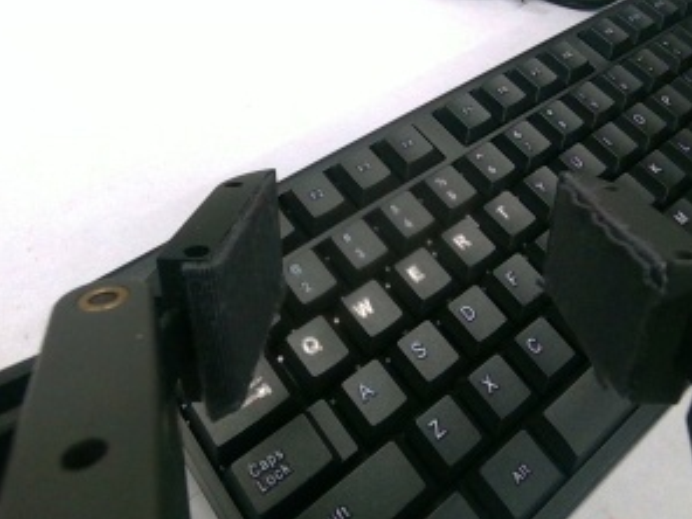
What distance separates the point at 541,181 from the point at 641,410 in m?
0.08

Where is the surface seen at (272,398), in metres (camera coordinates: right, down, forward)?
(-0.019, 0.036, 0.132)

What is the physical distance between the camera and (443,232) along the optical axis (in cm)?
15.7

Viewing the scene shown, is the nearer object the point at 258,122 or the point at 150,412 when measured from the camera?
the point at 150,412

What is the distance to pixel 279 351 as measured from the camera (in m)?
0.14

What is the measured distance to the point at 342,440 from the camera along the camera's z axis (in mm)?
129

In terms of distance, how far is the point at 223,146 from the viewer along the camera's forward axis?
197 millimetres

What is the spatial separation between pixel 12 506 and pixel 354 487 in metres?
0.09

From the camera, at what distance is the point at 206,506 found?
13.7 cm

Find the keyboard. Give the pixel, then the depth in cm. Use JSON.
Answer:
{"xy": [587, 127], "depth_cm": 18.6}

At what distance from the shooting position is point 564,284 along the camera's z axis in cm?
9.7

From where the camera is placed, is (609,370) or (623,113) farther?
(623,113)

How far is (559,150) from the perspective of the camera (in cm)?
18.1

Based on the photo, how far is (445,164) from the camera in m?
0.17

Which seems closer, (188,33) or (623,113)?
(623,113)

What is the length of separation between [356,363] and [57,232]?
0.365 ft

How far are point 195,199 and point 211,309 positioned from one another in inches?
4.51

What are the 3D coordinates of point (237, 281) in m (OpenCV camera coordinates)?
(-0.018, 0.004, 0.085)
